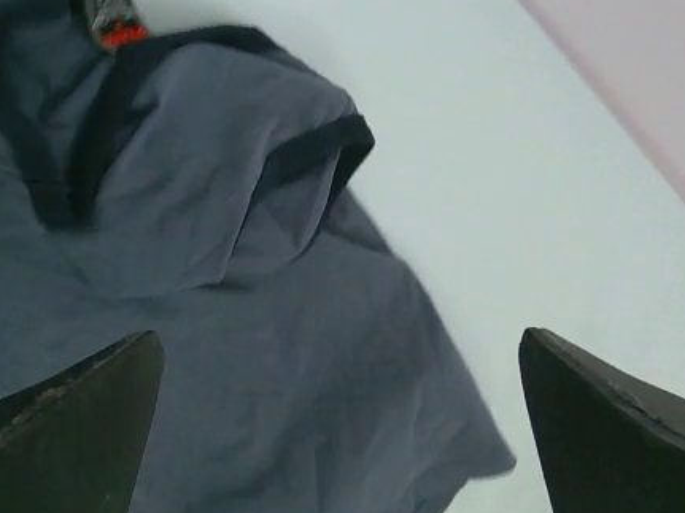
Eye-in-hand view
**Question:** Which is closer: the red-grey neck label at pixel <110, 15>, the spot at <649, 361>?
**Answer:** The red-grey neck label at pixel <110, 15>.

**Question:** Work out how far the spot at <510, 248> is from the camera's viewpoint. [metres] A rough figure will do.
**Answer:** Roughly 0.52 metres from the viewpoint.

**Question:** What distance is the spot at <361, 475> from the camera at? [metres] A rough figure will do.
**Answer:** The depth is 0.42 metres.

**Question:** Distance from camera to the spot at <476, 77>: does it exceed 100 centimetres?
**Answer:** No

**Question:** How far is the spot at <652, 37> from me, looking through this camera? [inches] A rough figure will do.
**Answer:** That's 21 inches.

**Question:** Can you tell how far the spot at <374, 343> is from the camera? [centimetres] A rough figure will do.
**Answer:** Somewhere near 43 centimetres.

